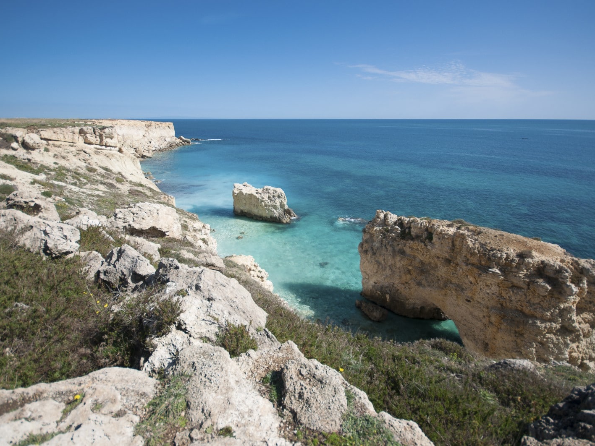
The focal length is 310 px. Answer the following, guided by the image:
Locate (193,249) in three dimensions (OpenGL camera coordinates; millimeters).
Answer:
(-4744, -1193, -14323)

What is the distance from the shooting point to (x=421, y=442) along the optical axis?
3957mm

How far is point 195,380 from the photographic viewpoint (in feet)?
14.1

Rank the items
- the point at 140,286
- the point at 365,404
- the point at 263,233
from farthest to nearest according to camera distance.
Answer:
1. the point at 263,233
2. the point at 140,286
3. the point at 365,404

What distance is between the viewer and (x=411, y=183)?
42759 mm

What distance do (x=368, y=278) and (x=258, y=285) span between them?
6928mm

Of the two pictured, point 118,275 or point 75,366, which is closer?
point 75,366

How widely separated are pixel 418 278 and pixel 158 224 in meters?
12.9

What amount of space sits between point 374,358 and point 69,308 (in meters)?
6.32

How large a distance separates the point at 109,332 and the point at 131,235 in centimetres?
947

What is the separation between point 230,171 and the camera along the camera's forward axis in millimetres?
51680

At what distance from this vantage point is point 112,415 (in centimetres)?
380

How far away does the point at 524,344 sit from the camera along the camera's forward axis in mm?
10909

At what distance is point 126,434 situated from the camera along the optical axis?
358 centimetres

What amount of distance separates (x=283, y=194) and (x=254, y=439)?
25721 millimetres

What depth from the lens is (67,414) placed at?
369 centimetres

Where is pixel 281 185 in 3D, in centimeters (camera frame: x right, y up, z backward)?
(-223, 517, -4314)

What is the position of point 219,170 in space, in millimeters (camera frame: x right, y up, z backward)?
(-12936, 8699, -52293)

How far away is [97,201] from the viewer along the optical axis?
19.0 m

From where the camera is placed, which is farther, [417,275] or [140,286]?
[417,275]

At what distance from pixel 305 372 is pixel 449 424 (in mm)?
2368

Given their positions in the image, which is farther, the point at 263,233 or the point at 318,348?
the point at 263,233

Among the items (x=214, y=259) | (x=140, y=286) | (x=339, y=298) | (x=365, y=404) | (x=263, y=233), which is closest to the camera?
(x=365, y=404)
